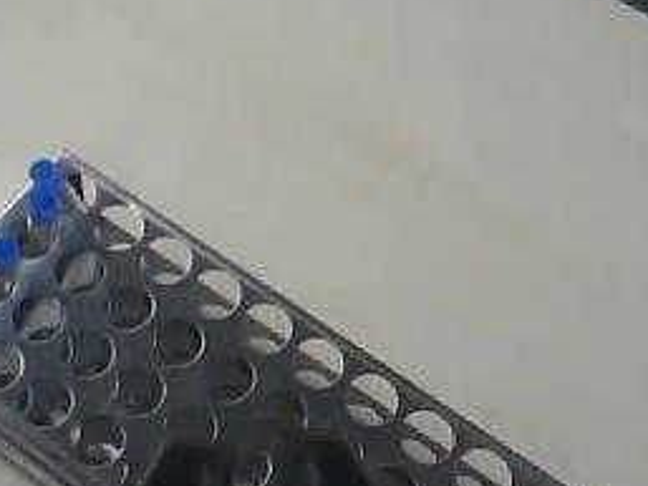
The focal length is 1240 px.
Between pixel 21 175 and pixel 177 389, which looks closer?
pixel 177 389

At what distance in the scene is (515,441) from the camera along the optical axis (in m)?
0.592

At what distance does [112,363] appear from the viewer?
0.500 metres

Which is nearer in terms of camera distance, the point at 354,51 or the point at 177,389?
the point at 177,389

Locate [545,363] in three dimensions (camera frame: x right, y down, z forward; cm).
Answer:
(10.7, 5.8, 61.3)

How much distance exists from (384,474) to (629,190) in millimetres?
248

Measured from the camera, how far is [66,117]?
2.134ft

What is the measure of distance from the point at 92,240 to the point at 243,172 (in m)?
0.140

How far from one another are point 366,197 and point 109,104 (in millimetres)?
146

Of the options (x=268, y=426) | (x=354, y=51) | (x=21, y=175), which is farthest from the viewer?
(x=354, y=51)

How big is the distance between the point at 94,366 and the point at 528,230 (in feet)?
0.825

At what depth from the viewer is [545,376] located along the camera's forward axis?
60.9cm

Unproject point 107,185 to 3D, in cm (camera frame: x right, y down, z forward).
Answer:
(-9.4, -2.5, 53.1)

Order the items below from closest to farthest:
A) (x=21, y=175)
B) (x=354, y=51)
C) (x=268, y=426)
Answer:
(x=268, y=426) → (x=21, y=175) → (x=354, y=51)

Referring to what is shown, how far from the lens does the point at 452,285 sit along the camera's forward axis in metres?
0.627

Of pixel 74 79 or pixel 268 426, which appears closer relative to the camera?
pixel 268 426

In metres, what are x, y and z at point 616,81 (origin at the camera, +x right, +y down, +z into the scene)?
(0.162, -0.090, 0.695)

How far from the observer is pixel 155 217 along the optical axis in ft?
1.728

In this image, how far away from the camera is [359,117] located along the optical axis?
66.8cm

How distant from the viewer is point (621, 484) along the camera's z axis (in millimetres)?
589

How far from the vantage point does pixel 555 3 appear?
0.718 metres

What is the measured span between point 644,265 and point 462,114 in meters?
0.124

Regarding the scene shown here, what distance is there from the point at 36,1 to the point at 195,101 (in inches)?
4.38
